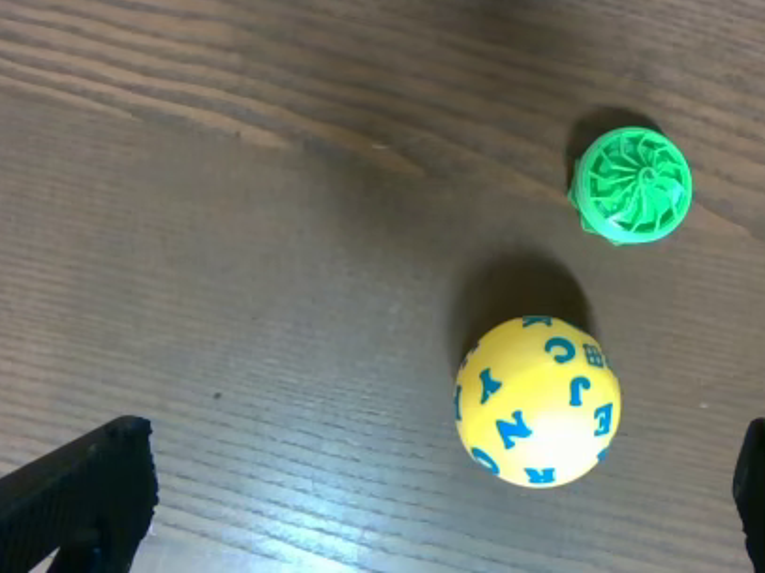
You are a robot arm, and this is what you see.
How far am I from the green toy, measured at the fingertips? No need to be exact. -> 196 millimeters
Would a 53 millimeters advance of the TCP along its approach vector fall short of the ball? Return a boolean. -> true
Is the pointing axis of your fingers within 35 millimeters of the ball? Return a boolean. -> false
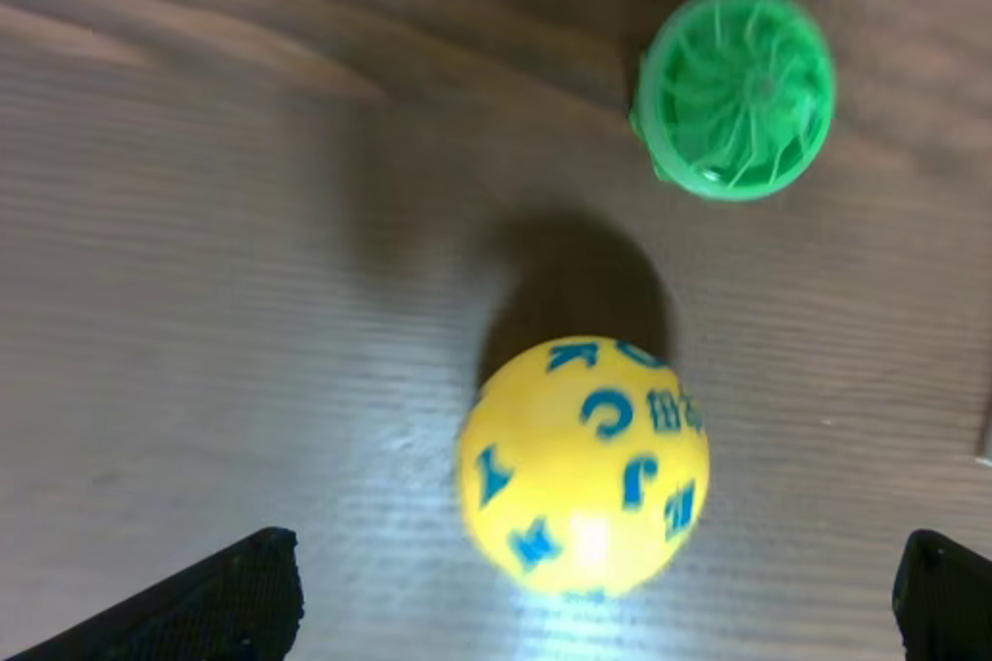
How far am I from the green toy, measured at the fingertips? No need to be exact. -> 119 millimeters
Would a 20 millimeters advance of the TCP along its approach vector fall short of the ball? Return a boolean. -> true
